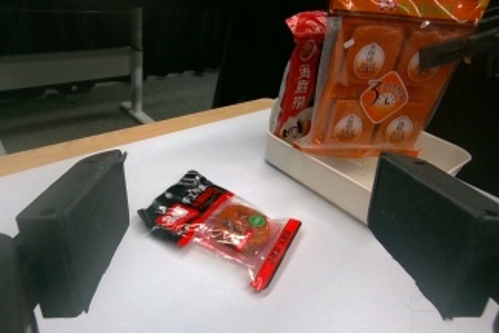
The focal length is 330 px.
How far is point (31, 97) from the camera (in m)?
1.966
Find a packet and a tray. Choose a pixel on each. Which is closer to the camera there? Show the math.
Packet: at (225, 224), depth ≈ 34.8 cm
Tray: at (333, 173), depth ≈ 41.0 cm
Comparison: 34.8 < 41.0
Closer to the camera: packet
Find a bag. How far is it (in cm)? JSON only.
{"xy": [370, 79], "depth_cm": 37.7}
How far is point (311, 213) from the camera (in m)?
0.419
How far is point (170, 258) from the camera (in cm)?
32.4
